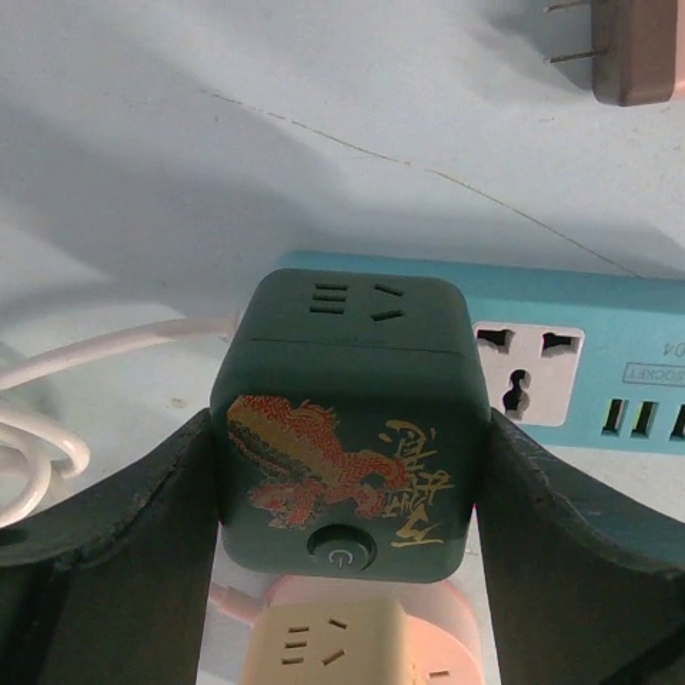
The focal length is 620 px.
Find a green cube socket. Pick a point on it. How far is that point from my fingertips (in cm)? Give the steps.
Where the fingertips would meet: pixel (352, 417), depth ≈ 14.9 cm
Green cube socket: pixel (347, 393), depth ≈ 11.8 cm
Forward = object depth - fingertip depth = 11.8 - 14.9 = -3.1 cm
Right of the fingertips ≈ 0.0 cm
Down from the fingertips ≈ -0.8 cm
Straight-line distance = √(forward² + right² + down²) = √((-3.1)² + 0.0² + (-0.8)²) = 3.2 cm
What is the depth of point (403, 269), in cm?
19.8
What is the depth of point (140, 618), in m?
0.082
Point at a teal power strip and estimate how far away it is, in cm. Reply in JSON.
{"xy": [632, 363], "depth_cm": 18.3}
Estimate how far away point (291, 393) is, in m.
0.118
